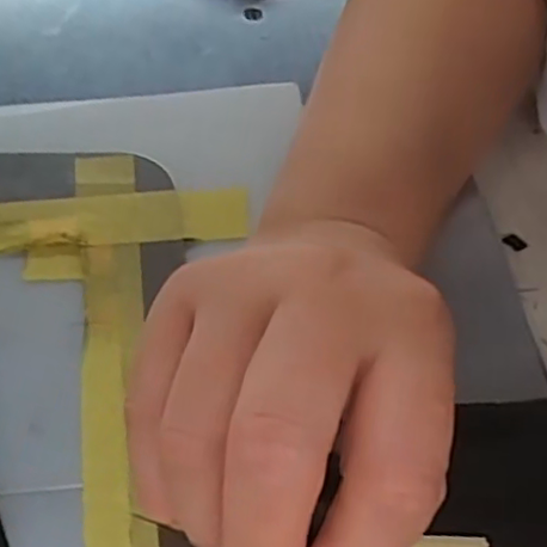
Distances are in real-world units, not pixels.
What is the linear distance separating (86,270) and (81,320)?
23 mm

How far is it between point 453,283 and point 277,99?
0.368 ft

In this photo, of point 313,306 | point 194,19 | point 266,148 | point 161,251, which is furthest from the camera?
point 194,19

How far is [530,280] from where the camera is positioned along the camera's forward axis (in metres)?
0.316

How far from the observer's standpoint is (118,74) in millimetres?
342

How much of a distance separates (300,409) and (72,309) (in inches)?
6.36

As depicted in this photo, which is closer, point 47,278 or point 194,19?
point 47,278

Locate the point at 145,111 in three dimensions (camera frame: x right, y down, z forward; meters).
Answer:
(-0.058, -0.072, 0.330)

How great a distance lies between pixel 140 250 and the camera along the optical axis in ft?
0.942

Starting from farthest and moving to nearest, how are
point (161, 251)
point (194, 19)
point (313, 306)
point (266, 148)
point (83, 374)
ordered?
1. point (194, 19)
2. point (266, 148)
3. point (161, 251)
4. point (83, 374)
5. point (313, 306)

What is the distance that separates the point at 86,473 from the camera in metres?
0.243

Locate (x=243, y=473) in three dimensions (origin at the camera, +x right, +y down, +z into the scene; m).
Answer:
(-0.006, 0.035, 0.129)

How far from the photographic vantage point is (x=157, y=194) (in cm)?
30.3

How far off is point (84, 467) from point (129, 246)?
8.8cm

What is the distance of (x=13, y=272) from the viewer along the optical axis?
0.279 metres

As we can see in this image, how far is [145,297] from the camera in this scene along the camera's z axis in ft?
0.904

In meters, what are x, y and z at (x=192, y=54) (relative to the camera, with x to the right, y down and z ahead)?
(-0.039, -0.104, 0.353)

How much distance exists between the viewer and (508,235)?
324 mm

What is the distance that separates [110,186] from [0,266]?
0.056m

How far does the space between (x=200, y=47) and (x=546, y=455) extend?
0.759 ft

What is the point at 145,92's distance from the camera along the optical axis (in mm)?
338

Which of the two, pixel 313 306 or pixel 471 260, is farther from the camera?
pixel 471 260
